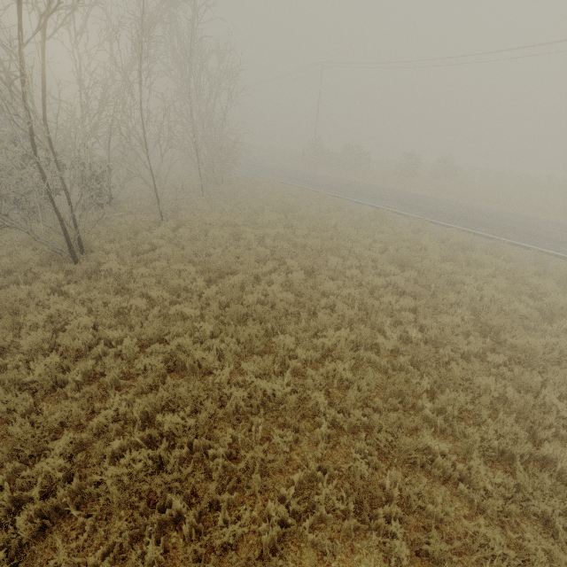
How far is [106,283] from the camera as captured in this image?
8.65 m

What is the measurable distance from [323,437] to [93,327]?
21.0ft

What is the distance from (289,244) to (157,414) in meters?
9.33

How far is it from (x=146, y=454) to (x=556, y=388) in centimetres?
786

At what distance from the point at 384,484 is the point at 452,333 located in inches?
190

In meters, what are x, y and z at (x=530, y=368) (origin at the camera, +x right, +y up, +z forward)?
(5.78, -2.00, 6.64)

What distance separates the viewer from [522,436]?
499 cm

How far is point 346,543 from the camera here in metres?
3.57

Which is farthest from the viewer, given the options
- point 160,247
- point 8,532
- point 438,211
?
point 438,211

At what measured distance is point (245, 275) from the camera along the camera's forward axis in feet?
33.5

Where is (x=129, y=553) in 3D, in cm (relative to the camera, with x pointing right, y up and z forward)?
(-192, -338, 355)

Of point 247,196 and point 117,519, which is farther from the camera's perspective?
point 247,196

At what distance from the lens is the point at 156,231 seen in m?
12.6

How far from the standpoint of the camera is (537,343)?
22.5ft

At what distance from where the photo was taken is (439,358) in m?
6.83

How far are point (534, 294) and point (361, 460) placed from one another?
30.5 ft

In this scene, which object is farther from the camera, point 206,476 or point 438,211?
point 438,211

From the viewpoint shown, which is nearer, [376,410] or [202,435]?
[202,435]

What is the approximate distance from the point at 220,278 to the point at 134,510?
709 centimetres

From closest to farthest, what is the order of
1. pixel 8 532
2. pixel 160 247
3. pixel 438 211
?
pixel 8 532 < pixel 160 247 < pixel 438 211

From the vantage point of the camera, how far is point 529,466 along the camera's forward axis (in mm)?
4426

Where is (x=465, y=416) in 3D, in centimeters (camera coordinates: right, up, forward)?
(359, -263, 559)
